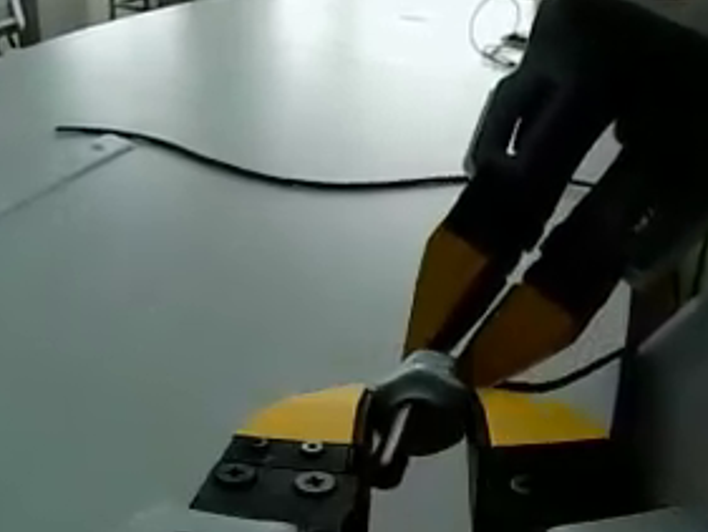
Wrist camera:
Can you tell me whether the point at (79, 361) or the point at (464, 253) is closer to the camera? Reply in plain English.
Comparing how far the point at (79, 361) and the point at (464, 253) are from the camera, the nearer is the point at (464, 253).
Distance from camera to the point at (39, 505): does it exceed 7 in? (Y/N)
Y.
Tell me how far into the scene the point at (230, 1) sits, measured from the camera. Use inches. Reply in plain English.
The point at (230, 1) lies at roughly 53.0 in from the camera.
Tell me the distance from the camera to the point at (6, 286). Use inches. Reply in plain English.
The distance from the camera to the point at (6, 286) is 15.7 in.
